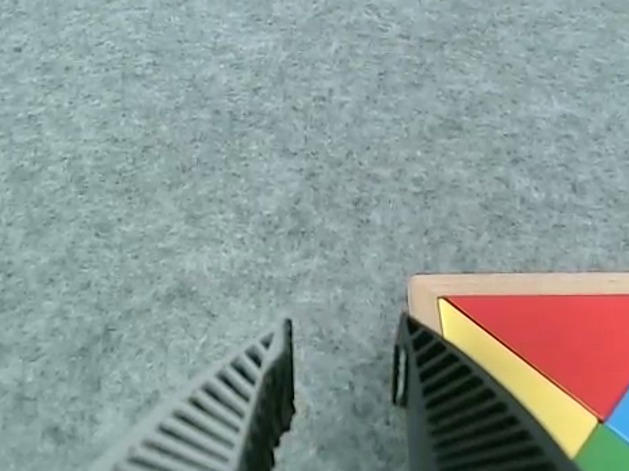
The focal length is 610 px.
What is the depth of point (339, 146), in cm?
28.4
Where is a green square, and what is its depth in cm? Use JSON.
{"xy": [616, 468], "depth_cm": 19.7}
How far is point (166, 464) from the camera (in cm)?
8.8
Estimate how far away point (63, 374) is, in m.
0.212
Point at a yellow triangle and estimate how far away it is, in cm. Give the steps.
Location: (564, 418)
Edges: (439, 300), (585, 439)
Size in the image = sqrt((585 - 439)^2 + (439 - 300)^2) = 202 px
True size ≈ 6.8 cm
Distance from the camera = focal length * true size / size in the image = 610 * 6.8 / 202 = 20.5 cm
